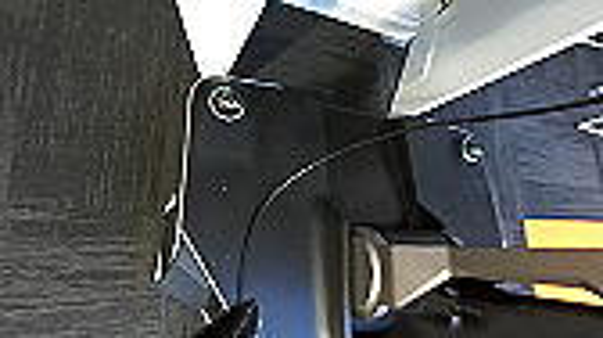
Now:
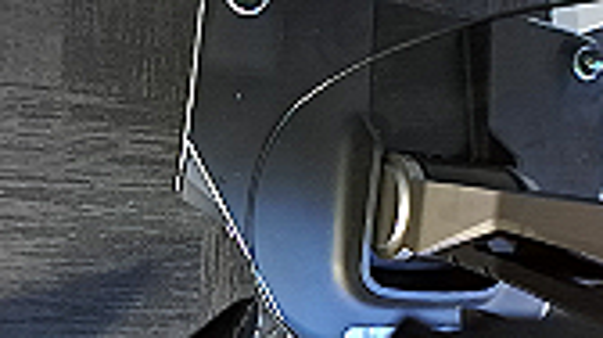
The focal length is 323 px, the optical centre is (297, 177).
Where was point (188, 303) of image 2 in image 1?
out of view
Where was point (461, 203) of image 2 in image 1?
[421, 259]
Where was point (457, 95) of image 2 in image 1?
[390, 177]
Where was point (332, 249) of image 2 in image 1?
[316, 319]
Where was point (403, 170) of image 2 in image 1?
[370, 239]
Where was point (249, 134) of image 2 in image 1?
[236, 220]
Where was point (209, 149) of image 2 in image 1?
[202, 235]
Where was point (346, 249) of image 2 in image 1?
[329, 316]
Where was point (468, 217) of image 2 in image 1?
[429, 270]
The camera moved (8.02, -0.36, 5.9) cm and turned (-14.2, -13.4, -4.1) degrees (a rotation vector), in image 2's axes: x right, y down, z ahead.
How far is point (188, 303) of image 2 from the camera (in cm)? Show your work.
Same point in image 1: out of view, so can't triangulate
Depth ≈ 68.2 cm
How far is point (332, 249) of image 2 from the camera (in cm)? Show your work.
Same point in image 1: (316, 319)
Lens distortion: small
Corrected for the turn = (316, 319) rotated by (14.2, 13.4, 4.1) degrees = (383, 238)
Disparity in x = 383 - 332 = 51 px
Pixels from centre = 383 - 297 = 86 px
Depth = (focal length × move right - pixels from centre × move ahead) / disparity = (323 × 8.02 - 86 × 5.9) / 51 = (2590.46 - 507.4) / 51 = 2083.06 / 51 = 40.8 cm
